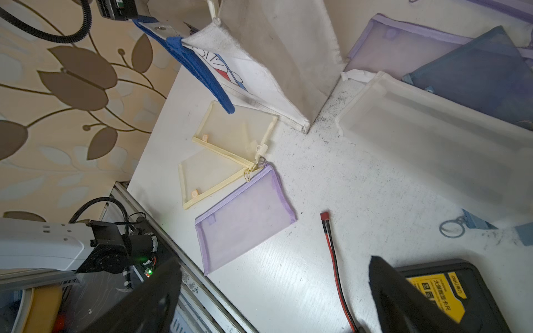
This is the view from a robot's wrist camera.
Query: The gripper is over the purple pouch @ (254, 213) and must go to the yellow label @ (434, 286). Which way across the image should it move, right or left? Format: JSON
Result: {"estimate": "right"}
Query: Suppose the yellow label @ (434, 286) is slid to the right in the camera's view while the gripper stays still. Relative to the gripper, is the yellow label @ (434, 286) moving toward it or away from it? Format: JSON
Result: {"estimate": "away from it"}
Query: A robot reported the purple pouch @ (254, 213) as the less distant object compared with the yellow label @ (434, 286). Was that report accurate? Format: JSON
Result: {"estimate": "no"}
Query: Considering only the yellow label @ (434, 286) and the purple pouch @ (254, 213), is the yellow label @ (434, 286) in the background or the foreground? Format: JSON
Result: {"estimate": "the foreground"}
